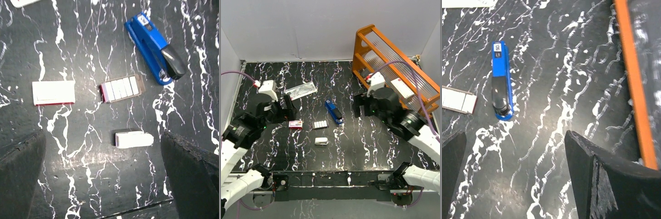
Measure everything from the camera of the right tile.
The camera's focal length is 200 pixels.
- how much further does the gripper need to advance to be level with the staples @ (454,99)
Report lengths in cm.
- Approx. 18.9 cm
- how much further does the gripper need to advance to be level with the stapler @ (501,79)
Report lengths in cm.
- Approx. 17.7 cm
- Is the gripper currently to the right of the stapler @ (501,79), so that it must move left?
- Yes
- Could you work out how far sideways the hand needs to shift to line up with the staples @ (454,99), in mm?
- Left: 128 mm
